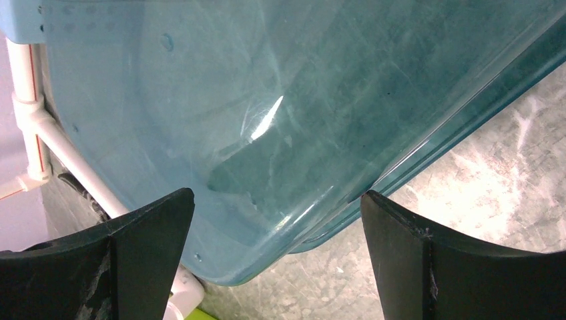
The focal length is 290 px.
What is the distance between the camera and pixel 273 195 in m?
0.251

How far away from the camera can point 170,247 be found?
0.398 feet

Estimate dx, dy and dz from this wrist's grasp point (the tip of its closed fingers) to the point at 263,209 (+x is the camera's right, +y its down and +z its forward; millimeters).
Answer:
(-17, 27, 117)

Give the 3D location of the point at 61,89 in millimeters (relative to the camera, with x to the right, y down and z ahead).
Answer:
(-281, -85, 354)

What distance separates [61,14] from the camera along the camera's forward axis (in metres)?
0.292

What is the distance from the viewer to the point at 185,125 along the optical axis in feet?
0.901

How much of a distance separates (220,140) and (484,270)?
22.8 cm

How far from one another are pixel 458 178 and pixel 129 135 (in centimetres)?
33.2

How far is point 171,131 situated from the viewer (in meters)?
0.290

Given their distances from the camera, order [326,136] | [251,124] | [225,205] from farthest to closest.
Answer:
[225,205] → [251,124] → [326,136]

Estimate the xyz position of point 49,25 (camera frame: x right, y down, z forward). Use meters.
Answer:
(-0.257, -0.143, 0.308)

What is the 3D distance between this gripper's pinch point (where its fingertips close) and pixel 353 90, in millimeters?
80

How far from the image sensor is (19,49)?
34.8 centimetres

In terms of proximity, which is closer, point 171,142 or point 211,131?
point 211,131

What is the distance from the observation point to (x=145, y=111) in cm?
30.0

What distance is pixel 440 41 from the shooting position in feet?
0.464

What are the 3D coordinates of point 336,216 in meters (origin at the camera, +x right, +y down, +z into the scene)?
(0.037, 0.044, 0.221)

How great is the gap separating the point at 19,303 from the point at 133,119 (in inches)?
11.64

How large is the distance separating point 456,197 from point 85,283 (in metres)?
0.180

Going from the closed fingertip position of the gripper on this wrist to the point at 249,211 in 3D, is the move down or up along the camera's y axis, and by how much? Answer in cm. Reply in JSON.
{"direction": "down", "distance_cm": 3.1}

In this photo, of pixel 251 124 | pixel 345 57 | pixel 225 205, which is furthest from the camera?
pixel 225 205

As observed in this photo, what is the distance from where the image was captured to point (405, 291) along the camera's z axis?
9.3 cm

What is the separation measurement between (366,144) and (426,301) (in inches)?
4.67

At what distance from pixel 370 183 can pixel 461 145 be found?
0.059 metres

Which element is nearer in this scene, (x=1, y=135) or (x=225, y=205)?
(x=225, y=205)

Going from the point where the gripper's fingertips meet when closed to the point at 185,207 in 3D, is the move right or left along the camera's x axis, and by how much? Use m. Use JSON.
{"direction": "left", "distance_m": 0.044}

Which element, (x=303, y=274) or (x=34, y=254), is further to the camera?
(x=303, y=274)
